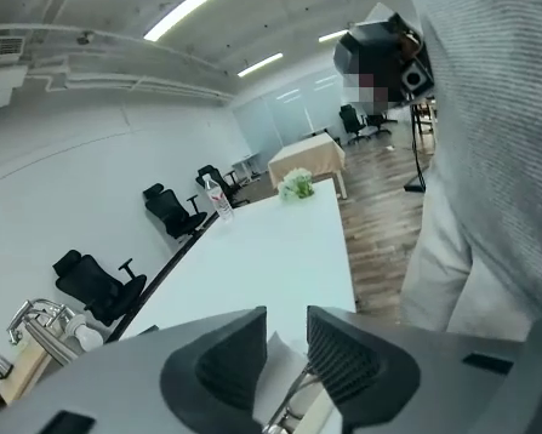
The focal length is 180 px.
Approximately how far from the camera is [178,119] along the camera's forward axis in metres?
3.46

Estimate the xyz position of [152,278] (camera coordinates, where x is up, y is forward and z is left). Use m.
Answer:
(-0.873, 2.324, 1.712)

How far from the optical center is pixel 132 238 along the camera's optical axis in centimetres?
222.0

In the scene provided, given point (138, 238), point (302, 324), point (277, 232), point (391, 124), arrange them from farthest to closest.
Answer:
point (391, 124), point (138, 238), point (277, 232), point (302, 324)

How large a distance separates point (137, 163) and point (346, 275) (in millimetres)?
3298

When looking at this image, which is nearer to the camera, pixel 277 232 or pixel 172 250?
pixel 277 232

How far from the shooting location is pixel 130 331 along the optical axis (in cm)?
38.8

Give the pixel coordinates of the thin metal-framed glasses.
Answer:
(287, 421)

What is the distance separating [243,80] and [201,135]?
2.40 metres

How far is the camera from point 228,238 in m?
0.66

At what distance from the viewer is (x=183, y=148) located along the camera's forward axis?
11.443 feet

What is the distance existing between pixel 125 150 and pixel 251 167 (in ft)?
12.20

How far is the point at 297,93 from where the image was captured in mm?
4582

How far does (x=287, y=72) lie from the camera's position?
4.34 meters

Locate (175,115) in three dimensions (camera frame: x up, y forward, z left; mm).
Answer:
(2145, 3389, 2066)

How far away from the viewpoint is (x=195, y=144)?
12.565 feet

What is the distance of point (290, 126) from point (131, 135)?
4131mm
